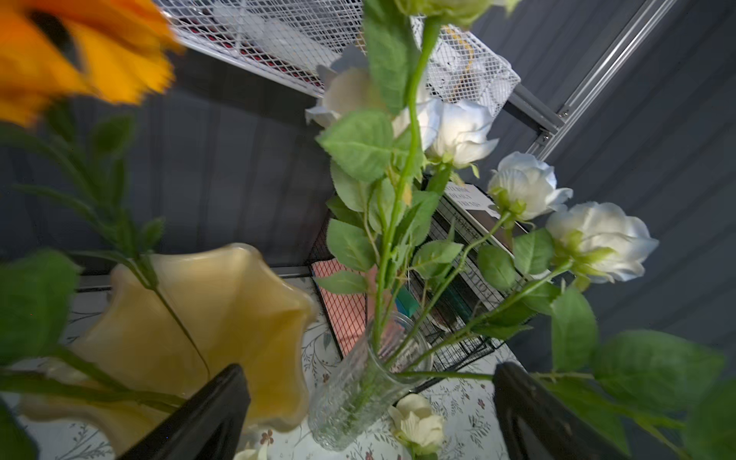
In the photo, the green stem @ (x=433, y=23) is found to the right of the gripper.
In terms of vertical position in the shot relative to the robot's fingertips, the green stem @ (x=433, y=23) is further up.
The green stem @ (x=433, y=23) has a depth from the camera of 11.1 cm.
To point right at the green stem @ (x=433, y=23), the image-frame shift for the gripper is up.
